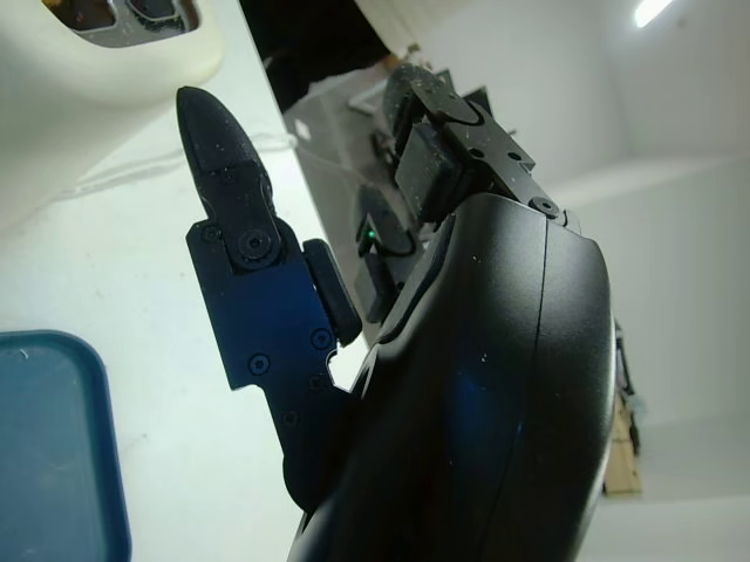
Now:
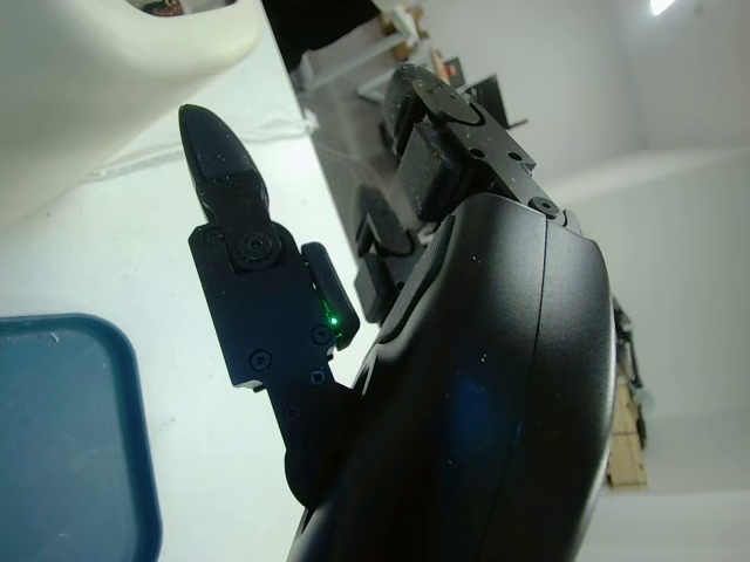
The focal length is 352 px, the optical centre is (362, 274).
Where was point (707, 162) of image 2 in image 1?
[693, 170]
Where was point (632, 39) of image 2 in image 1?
[618, 51]
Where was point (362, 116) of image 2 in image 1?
[354, 127]
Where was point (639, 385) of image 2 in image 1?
[631, 393]
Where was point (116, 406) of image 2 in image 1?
[85, 423]
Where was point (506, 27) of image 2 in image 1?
[495, 40]
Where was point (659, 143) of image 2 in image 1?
[646, 152]
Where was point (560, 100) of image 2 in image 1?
[549, 110]
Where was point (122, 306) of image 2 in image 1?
[94, 322]
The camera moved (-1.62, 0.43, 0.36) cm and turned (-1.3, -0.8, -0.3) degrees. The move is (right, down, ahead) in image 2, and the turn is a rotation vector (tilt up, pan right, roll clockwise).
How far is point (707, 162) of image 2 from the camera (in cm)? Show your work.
Match in image 1: (693, 170)
Lens distortion: too large to triangulate
Depth by eye ≈ 237.7 cm
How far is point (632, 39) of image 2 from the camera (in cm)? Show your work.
Match in image 1: (618, 51)
Lens distortion: small
Without the rotation = (618, 51) rotated by (1.3, 0.8, 0.3) degrees = (631, 39)
Shift in x = 631 - 632 = -1 px, too small to triangulate
Depth by eye ≈ 253.7 cm
